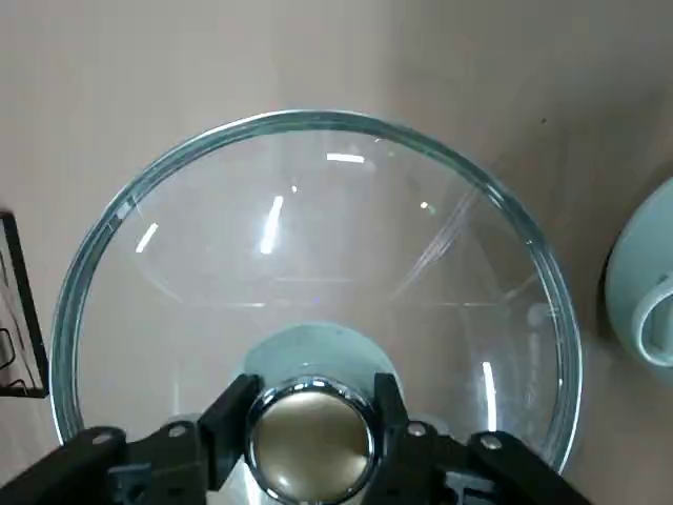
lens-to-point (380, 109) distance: 0.374 m
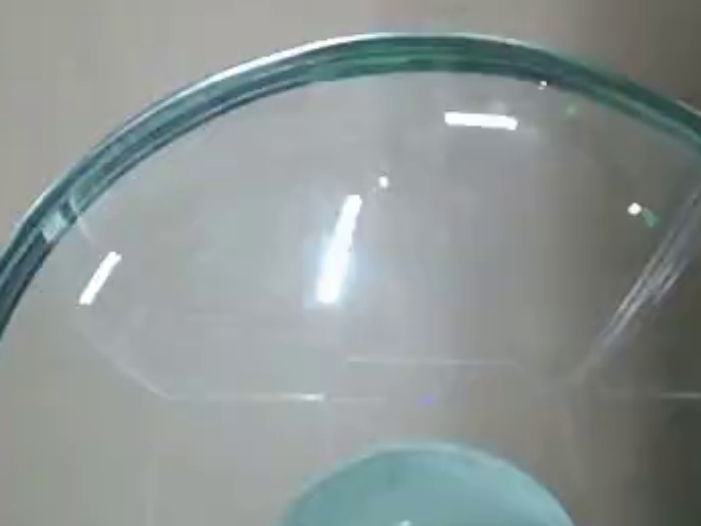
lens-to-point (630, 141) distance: 0.196 m
